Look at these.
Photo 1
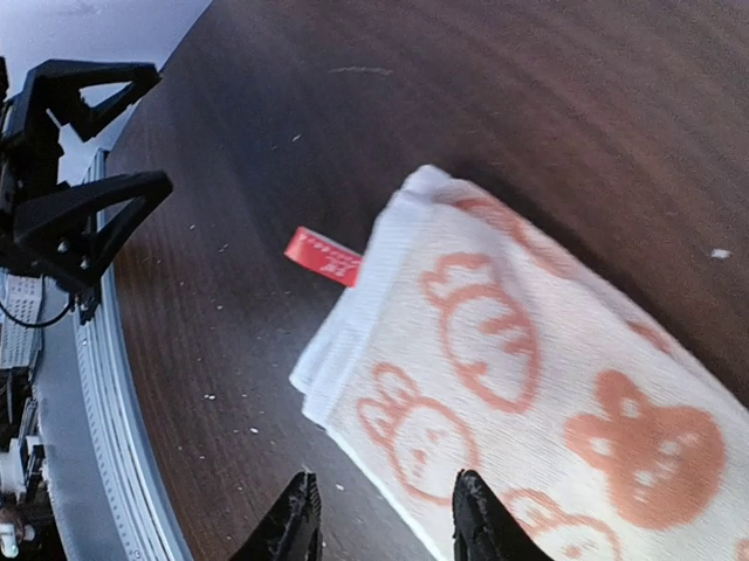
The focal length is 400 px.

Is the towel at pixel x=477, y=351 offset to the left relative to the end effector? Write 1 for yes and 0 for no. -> 0
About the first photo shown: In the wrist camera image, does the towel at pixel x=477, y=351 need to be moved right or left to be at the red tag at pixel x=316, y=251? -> Left
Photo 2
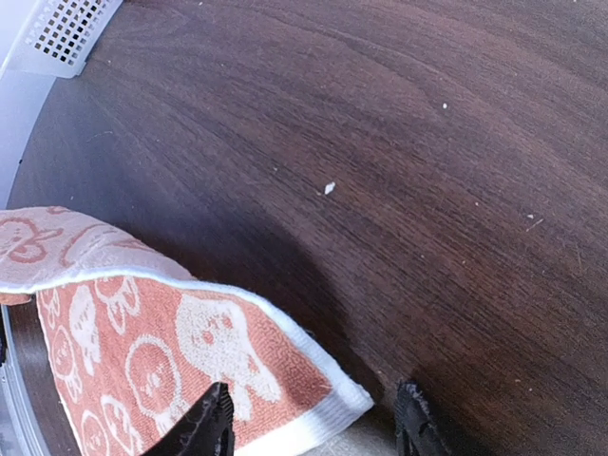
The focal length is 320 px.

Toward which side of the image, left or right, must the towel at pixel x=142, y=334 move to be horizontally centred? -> Right
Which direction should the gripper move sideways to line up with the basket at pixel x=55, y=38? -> Left
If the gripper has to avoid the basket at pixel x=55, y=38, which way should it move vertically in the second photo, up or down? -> Down
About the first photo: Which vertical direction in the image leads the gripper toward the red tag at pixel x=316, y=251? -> Up
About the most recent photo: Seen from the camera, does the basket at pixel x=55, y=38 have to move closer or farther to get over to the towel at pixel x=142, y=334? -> Closer
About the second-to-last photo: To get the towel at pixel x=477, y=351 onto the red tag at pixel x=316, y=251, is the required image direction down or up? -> Up
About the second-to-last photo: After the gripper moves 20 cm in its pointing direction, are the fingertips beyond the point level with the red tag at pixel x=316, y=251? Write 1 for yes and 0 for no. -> 1
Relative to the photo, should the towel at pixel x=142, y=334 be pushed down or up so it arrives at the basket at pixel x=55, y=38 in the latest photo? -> Up
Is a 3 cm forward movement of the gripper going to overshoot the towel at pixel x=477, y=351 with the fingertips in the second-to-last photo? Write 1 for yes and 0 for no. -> 0
